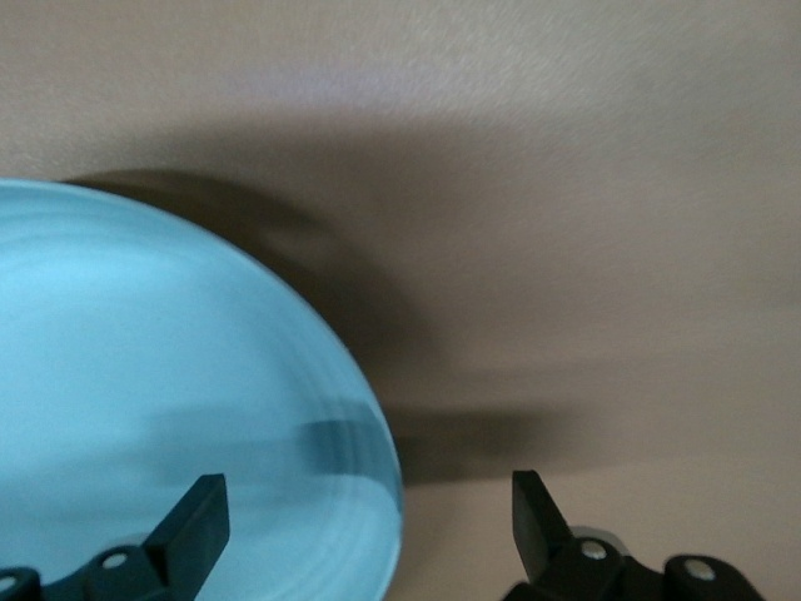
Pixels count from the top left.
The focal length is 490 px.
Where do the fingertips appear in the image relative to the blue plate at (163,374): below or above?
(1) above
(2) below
2
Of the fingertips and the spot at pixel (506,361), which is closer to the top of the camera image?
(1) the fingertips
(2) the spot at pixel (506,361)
2
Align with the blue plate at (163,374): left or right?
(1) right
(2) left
2
